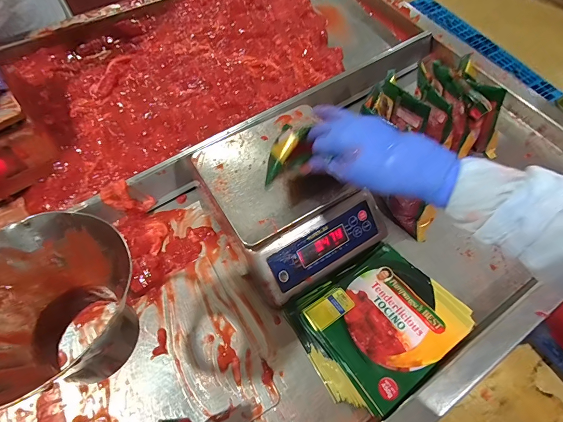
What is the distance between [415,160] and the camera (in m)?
0.337

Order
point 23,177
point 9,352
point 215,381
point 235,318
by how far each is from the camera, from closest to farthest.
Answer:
point 9,352 → point 215,381 → point 235,318 → point 23,177

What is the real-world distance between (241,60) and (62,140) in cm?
39.6

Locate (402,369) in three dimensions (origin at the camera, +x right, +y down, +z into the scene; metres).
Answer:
(0.155, 0.203, 0.429)

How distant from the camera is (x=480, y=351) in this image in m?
0.444

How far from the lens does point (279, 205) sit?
1.581 ft

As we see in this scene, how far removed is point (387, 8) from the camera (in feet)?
2.903

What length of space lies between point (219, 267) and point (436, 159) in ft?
1.201

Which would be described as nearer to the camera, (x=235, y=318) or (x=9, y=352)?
(x=9, y=352)

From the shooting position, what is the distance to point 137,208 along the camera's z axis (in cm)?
58.1

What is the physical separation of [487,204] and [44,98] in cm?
80.1

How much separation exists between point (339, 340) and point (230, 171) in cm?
28.6

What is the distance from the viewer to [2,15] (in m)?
0.748

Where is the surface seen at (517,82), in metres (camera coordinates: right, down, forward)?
(0.514, -0.280, 0.730)

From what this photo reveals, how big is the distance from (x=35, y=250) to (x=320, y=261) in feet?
1.157

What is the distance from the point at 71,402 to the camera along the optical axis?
1.472ft

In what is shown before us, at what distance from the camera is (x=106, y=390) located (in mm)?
457

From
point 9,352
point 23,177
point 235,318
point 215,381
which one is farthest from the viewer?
point 23,177

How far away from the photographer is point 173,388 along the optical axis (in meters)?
0.458

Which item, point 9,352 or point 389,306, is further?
point 389,306

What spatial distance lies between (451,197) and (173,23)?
784 mm

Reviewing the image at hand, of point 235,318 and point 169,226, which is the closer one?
point 235,318

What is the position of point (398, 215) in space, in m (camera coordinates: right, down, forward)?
(0.203, 0.009, 0.581)
